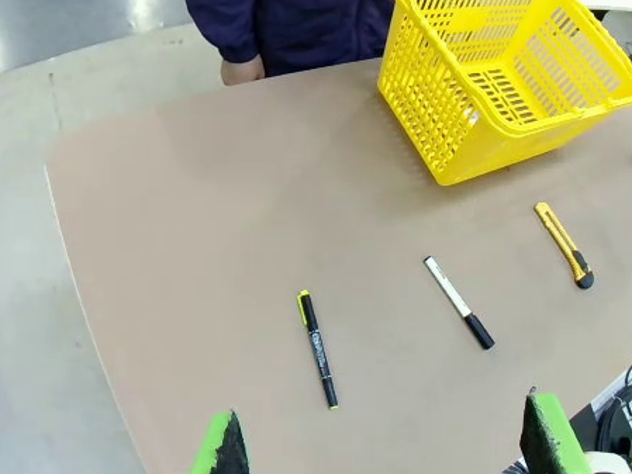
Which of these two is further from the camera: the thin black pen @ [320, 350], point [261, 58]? Point [261, 58], I'd say.
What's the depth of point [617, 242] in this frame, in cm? Depth: 72.9 centimetres.
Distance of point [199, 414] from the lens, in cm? Around 48.9 centimetres.
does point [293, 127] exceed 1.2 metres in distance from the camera no
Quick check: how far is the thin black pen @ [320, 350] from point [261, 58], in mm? Straight line: 472 millimetres.
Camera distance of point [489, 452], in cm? 53.7 centimetres, roughly.
